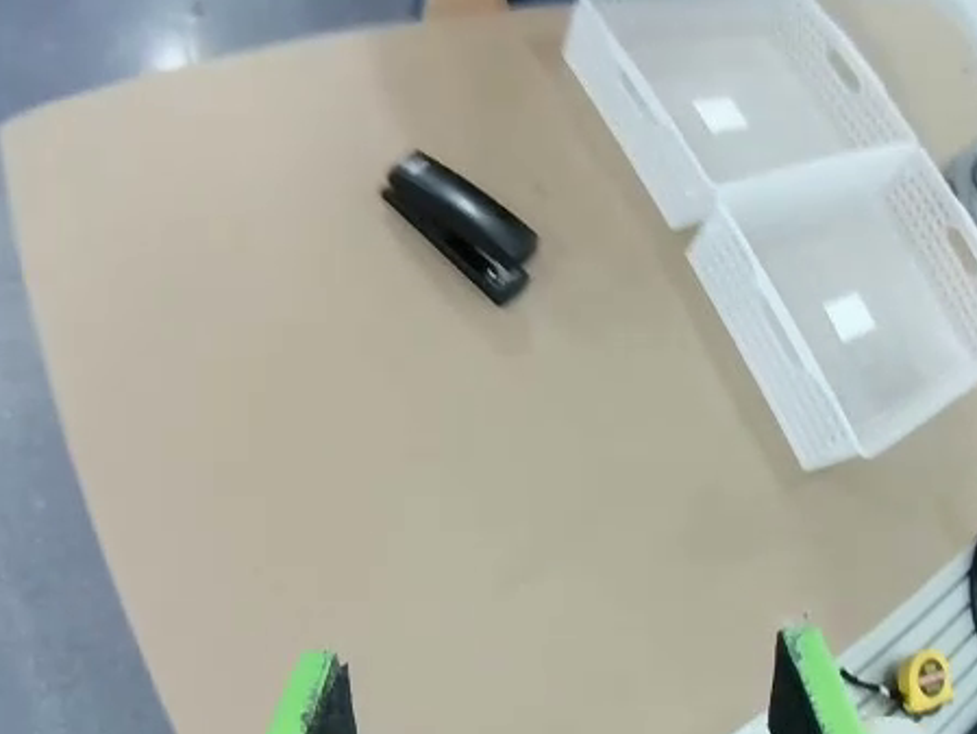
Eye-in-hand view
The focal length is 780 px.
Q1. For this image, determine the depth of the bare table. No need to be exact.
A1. I'd say 465 millimeters.

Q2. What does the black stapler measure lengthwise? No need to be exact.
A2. It's about 119 millimeters long.

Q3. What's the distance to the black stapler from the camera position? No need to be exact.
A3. 504 millimeters.

